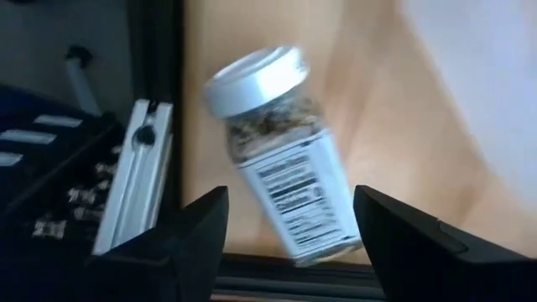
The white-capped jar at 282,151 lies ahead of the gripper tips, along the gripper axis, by 0.5 centimetres.
